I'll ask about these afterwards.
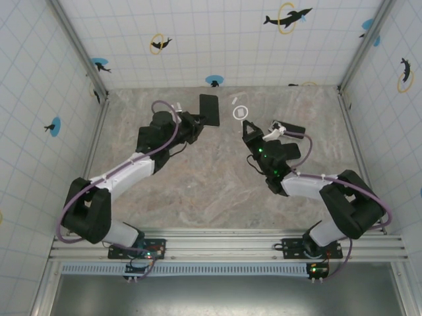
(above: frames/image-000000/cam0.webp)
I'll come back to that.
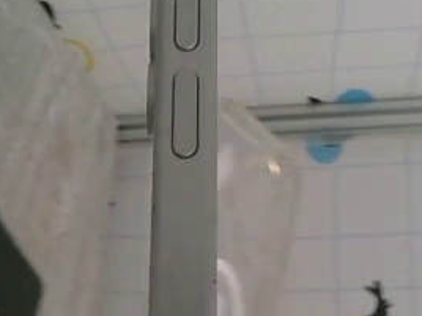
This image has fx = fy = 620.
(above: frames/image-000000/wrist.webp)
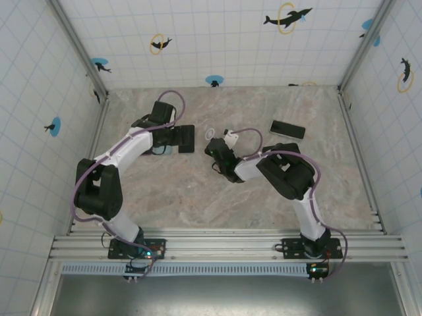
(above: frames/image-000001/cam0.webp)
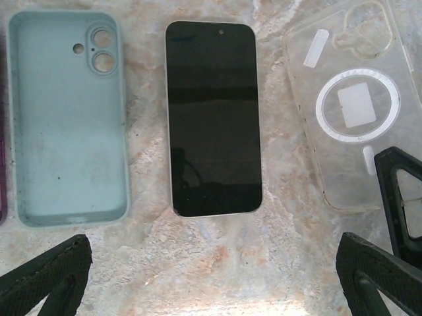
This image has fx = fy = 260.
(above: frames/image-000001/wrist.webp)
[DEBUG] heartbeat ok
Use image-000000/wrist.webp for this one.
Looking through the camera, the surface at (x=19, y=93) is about 552 mm away.
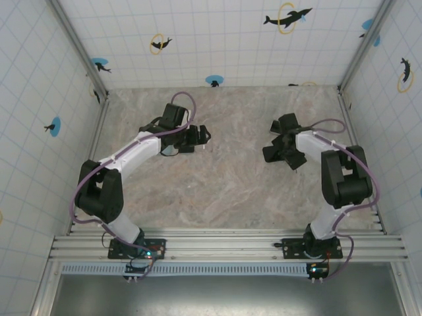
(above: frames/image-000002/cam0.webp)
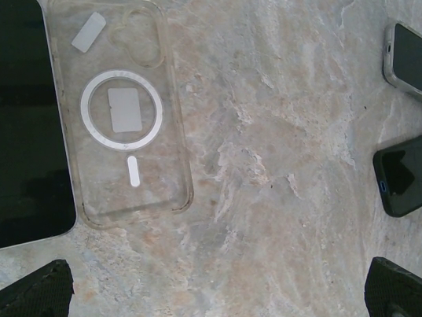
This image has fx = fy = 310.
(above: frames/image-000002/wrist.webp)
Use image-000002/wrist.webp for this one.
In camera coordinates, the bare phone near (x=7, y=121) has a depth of 175 mm.
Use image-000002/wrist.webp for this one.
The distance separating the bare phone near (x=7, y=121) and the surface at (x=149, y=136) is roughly 83 mm.
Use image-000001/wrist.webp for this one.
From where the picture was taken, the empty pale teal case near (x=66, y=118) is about 184 mm away.
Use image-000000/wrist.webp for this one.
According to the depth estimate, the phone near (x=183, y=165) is 78 mm from the camera.
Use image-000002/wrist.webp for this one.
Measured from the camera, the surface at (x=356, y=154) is 310 mm away.
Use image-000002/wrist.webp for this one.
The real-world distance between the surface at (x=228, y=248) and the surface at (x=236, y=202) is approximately 36 mm.
